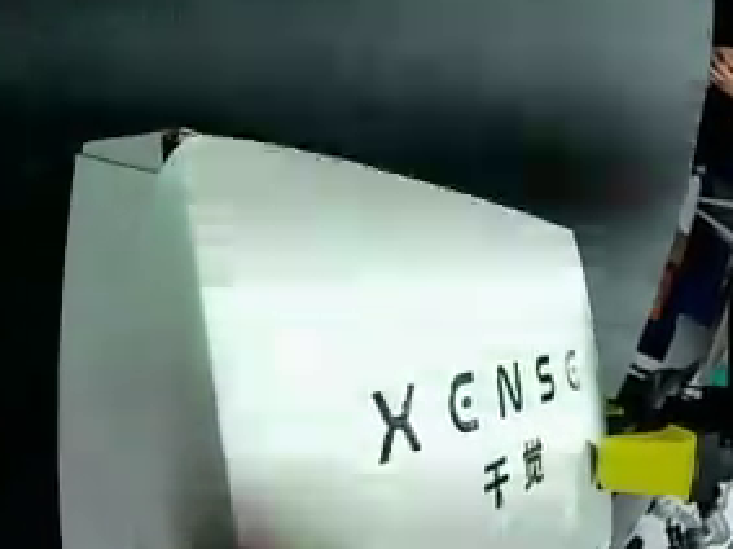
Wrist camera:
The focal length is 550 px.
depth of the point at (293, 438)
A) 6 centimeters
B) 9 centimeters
B
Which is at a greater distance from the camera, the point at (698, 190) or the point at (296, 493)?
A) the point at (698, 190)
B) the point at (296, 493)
A
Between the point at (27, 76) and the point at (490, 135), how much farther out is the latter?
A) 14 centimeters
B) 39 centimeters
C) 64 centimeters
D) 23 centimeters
A
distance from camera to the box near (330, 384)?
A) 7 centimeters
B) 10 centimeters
B
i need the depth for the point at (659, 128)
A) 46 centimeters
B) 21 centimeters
A
